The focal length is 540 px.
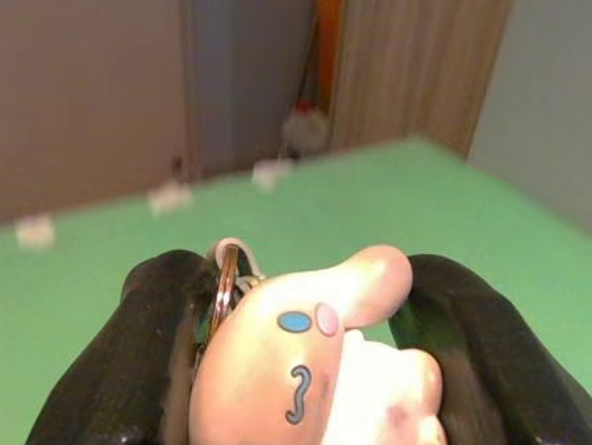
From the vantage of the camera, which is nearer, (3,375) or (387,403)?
(387,403)

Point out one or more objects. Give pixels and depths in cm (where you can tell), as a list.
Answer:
- keys [313, 406]: 6.8 cm
- ring [226, 279]

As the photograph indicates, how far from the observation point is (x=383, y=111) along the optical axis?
3.272 feet

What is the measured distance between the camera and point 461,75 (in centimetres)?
83.7

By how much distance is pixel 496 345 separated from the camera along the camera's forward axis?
0.224 feet

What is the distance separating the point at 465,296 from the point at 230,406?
0.118 ft

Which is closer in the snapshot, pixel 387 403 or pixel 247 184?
pixel 387 403

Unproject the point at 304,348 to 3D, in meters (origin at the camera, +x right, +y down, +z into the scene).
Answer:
(0.001, 0.016, 0.070)

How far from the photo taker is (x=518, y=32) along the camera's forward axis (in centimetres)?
60.1

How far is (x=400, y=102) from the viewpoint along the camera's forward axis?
3.134 feet

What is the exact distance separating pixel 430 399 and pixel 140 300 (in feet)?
0.14

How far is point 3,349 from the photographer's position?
397mm

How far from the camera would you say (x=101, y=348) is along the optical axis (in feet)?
0.21

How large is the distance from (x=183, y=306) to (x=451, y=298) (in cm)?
3.8

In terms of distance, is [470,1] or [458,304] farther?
[470,1]

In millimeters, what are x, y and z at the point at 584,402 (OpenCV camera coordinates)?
(34, 21, 65)

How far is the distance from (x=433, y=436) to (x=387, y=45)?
95.2 cm

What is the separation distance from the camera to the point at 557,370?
6.7cm
